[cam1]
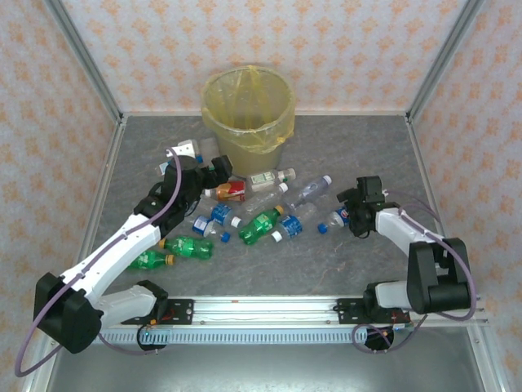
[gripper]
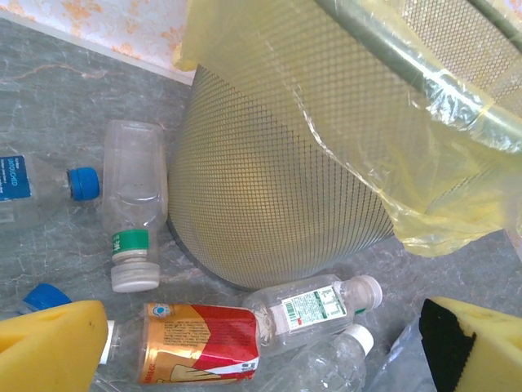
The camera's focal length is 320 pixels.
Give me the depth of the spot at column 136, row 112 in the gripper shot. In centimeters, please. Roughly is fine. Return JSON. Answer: {"answer_cm": 41}
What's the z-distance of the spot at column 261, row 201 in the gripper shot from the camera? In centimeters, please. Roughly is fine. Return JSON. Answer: {"answer_cm": 22}
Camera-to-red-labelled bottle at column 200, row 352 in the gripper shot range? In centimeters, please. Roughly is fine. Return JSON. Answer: {"answer_cm": 24}
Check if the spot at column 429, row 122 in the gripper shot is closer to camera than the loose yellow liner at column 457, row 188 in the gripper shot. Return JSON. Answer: {"answer": true}
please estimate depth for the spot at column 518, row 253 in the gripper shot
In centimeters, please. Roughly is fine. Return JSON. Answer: {"answer_cm": 65}
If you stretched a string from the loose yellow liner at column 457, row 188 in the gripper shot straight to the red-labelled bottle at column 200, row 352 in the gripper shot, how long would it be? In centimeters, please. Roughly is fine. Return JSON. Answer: {"answer_cm": 21}
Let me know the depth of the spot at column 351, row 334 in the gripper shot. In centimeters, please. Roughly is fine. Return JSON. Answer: {"answer_cm": 33}
